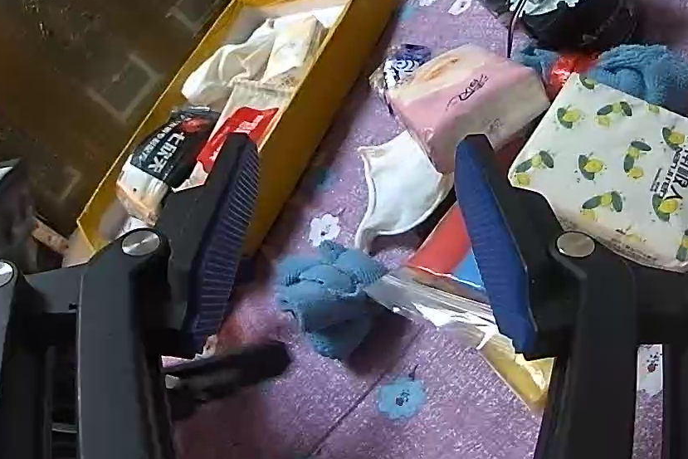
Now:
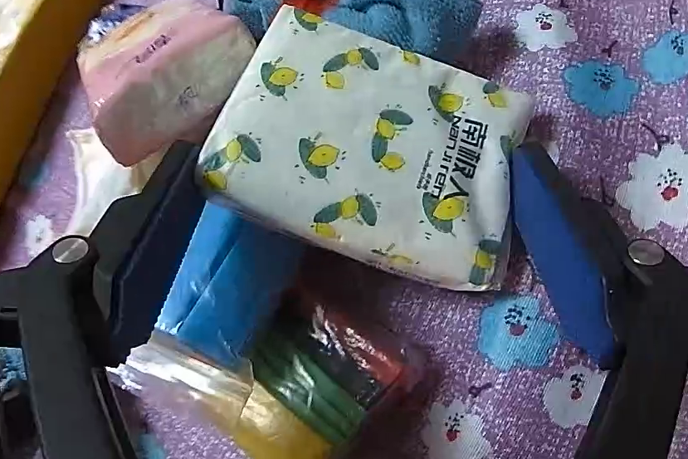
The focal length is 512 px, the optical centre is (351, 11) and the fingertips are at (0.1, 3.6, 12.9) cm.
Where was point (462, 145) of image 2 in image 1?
[681, 166]
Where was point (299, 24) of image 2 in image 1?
[582, 84]
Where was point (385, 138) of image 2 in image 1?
[632, 158]
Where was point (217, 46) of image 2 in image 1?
[518, 90]
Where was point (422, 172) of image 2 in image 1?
[653, 180]
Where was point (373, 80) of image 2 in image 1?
[627, 121]
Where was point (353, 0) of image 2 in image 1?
[608, 64]
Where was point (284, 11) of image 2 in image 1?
[571, 73]
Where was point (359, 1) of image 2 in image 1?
[612, 65]
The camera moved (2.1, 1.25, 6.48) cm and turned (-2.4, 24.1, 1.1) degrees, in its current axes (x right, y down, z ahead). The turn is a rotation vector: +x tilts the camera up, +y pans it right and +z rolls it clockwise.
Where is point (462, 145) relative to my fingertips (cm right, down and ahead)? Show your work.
Same point in image 1: (681, 166)
Lens distortion: too large to triangulate
Depth ~ 11.8 cm
Right of the camera ~ 2.7 cm
Down from the camera ~ 3.2 cm
From the fingertips = (right, down, depth) - fingertips = (2.7, 3.2, 11.8) - (0.1, 3.6, 12.9) = (2.6, -0.4, -1.1) cm
Would the fingertips close on that exact spot? maybe
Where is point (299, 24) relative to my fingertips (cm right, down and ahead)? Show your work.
Same point in image 1: (582, 84)
Lens distortion: too large to triangulate
Depth ~ 13.5 cm
Right of the camera = (x - centre x) * depth / focal length = (299 - 351) * 13.5 / 512 = -1.4 cm
Down from the camera = (y - centre y) * depth / focal length = (24 - 11) * 13.5 / 512 = 0.3 cm
From the fingertips = (right, down, depth) - fingertips = (-1.4, 0.3, 13.5) - (0.1, 3.6, 12.9) = (-1.5, -3.3, 0.6) cm
Would the fingertips close on that exact spot? no
